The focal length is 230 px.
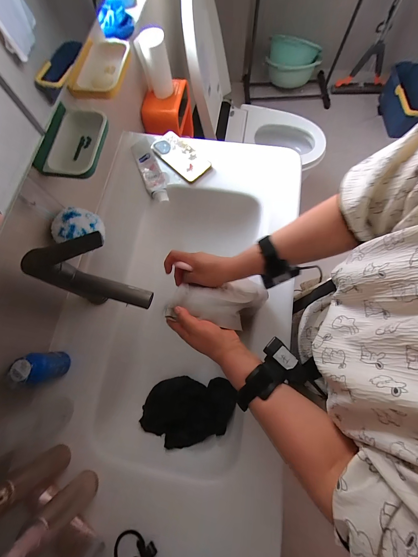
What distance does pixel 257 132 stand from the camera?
1.256 m

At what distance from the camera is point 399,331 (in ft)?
0.665

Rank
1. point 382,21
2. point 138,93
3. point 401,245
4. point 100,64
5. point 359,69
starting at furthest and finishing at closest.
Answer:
1. point 359,69
2. point 382,21
3. point 138,93
4. point 100,64
5. point 401,245

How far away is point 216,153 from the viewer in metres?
0.599

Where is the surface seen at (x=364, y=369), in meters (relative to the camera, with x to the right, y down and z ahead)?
(0.151, 0.088, 0.227)

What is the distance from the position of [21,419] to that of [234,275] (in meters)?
0.387

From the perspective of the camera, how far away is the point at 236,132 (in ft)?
4.286

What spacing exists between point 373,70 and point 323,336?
2.398 meters

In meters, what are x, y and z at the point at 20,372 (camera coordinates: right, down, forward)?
(-0.295, 0.147, 0.366)

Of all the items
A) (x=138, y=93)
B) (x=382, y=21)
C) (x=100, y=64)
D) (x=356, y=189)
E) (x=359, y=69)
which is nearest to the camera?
(x=356, y=189)

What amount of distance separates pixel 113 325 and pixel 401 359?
531 millimetres

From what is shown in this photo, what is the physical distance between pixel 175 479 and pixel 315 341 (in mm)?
366

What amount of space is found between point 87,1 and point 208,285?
2085mm

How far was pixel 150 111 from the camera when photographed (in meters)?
0.737

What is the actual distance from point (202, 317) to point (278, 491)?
36.1 centimetres

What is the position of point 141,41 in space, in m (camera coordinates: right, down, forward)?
(-0.177, -0.621, 0.613)

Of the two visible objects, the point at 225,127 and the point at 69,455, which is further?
the point at 225,127

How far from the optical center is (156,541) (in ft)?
1.321

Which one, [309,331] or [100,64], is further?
[100,64]

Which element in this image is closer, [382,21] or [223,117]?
[223,117]

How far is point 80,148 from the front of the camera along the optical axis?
420mm

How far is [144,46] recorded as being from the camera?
615mm

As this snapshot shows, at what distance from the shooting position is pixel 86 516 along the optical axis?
0.394m
